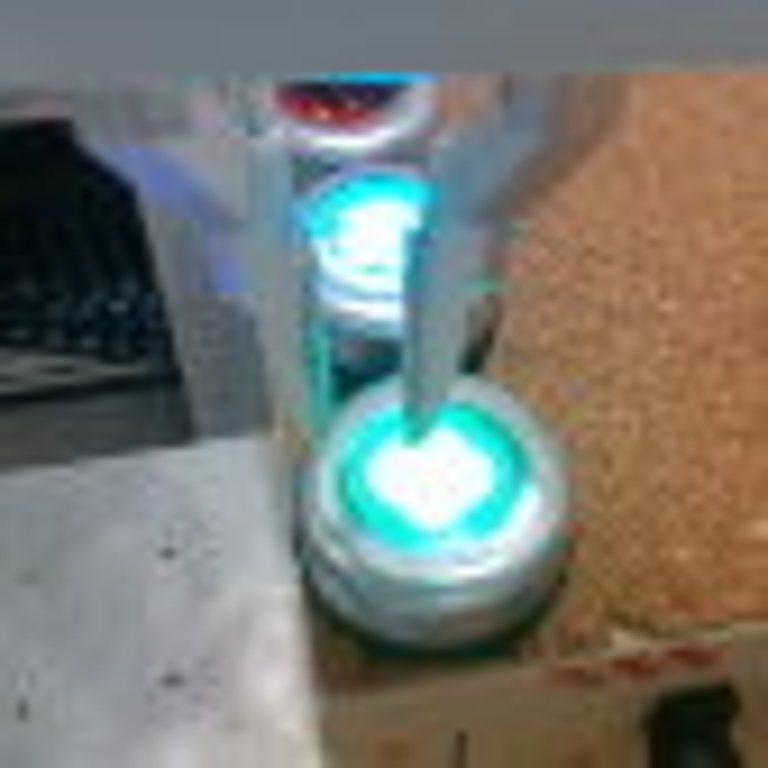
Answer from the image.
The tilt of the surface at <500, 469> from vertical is 78°.
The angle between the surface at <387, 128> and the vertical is 70°.
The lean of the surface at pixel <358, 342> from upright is 6°.
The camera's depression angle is 52°.
